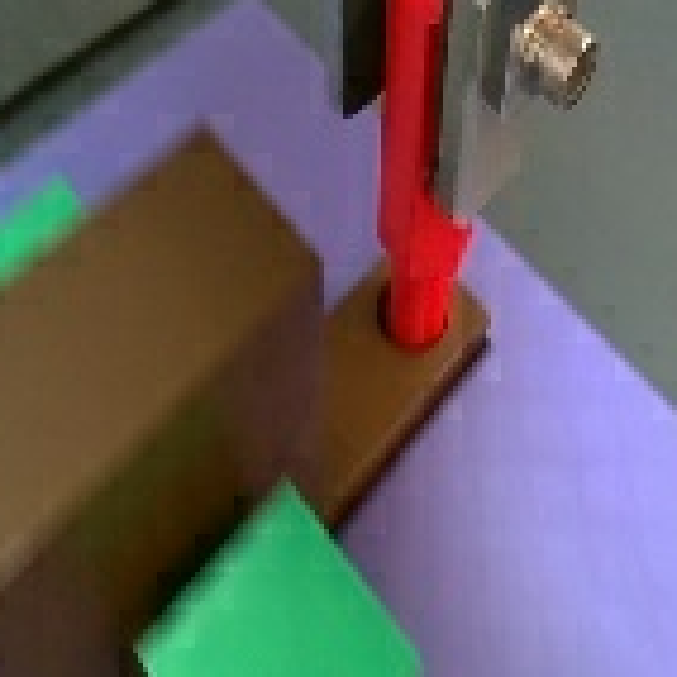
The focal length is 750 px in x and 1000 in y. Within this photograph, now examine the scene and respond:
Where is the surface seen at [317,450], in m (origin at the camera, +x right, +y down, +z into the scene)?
(-0.004, 0.016, 0.145)

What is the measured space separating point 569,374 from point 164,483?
12.5 cm

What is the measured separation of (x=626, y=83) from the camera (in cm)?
32.6

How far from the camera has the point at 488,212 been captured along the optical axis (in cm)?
29.3

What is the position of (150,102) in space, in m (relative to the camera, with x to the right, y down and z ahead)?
(-0.060, -0.057, 0.237)

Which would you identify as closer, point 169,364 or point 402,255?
point 169,364

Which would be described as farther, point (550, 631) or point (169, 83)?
point (169, 83)

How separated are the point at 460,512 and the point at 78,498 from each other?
0.107 metres

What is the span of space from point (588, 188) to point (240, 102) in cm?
14.8

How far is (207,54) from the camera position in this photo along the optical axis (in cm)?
24.7

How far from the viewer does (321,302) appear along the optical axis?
0.118m

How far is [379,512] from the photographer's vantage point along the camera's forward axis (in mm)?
181

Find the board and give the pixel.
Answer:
(636,569)

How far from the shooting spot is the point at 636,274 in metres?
0.281

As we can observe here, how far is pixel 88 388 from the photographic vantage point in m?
0.102

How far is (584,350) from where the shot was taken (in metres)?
0.201

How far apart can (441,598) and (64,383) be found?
101mm

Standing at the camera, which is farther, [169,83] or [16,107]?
[16,107]

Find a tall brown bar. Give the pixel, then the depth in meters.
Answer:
[88, 445], 0.099 meters
